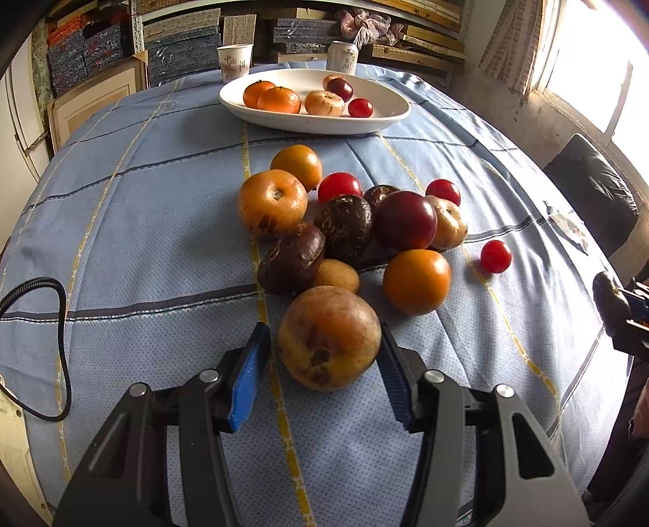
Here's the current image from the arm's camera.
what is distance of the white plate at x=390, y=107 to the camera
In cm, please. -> The camera is 29.7 cm from the white plate at x=390, y=107.
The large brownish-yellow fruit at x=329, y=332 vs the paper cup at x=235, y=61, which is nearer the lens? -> The large brownish-yellow fruit, by the look of it.
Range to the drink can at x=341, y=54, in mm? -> It's 377 mm away.
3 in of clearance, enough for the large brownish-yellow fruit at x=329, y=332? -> yes
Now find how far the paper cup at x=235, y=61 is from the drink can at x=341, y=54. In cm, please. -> It comes to 21.6 cm.
